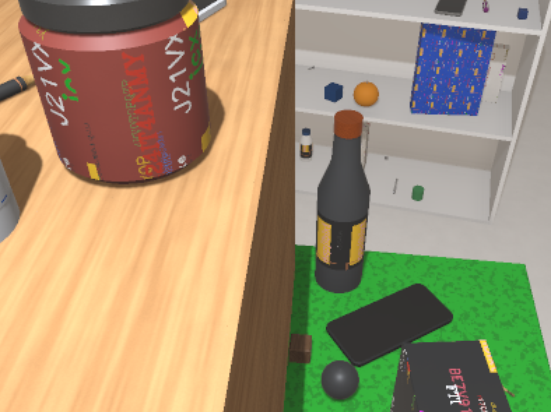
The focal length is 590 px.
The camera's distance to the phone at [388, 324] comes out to 677 mm.
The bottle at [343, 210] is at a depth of 648 mm.
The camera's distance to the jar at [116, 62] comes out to 266 mm.
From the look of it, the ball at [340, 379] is 587 mm from the camera.
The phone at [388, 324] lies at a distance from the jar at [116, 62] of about 499 mm.
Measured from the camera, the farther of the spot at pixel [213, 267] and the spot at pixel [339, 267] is the spot at pixel [339, 267].
